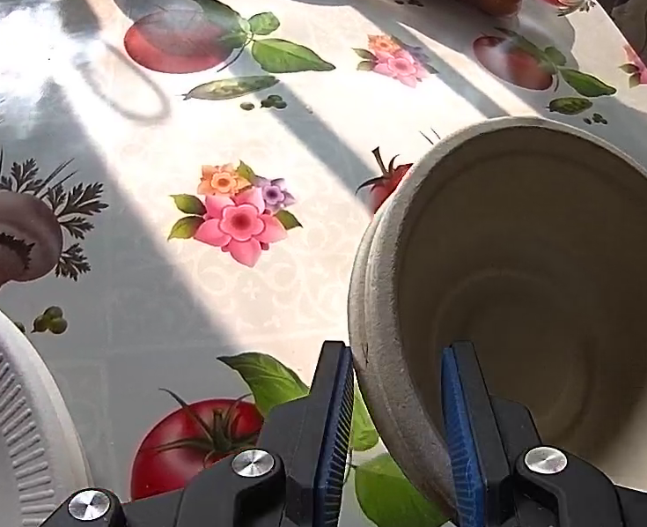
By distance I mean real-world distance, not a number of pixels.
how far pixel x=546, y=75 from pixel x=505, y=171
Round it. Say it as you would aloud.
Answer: twenty-eight centimetres
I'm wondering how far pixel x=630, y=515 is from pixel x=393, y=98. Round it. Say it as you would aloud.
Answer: twenty-eight centimetres
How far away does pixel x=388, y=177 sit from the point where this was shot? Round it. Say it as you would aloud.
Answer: twenty-eight centimetres
